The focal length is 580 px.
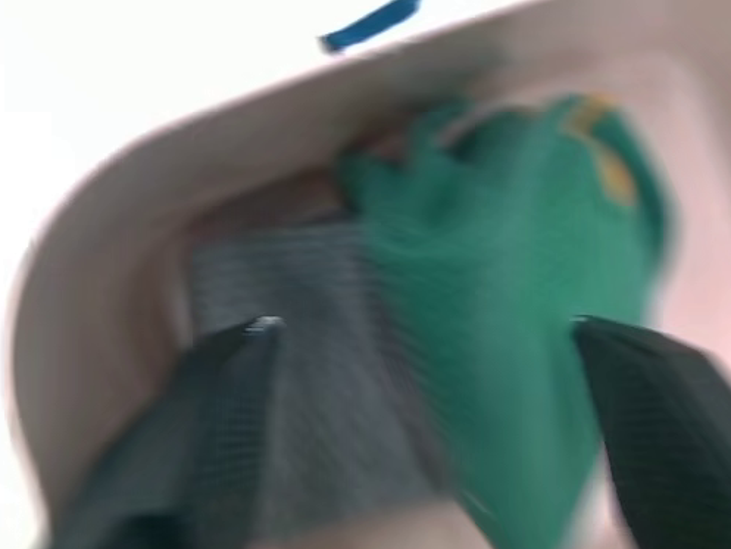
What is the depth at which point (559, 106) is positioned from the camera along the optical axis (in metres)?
0.14

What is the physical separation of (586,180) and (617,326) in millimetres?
46

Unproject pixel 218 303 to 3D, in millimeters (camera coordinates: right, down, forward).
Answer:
(-31, 6, 123)

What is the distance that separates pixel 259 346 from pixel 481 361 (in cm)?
3.5

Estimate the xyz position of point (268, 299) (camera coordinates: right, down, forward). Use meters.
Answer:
(-0.021, 0.005, 0.125)

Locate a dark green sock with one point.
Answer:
(528, 306)

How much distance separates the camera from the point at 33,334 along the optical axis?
0.07 m

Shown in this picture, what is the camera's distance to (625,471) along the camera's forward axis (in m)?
0.08

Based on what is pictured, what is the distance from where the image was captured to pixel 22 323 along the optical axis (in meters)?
0.06

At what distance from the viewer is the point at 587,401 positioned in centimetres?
10.1

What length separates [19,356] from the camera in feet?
0.21

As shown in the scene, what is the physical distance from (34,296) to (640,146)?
0.469ft

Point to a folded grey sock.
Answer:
[309,367]

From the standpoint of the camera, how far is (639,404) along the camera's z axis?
0.250ft

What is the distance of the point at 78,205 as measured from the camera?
0.06 meters
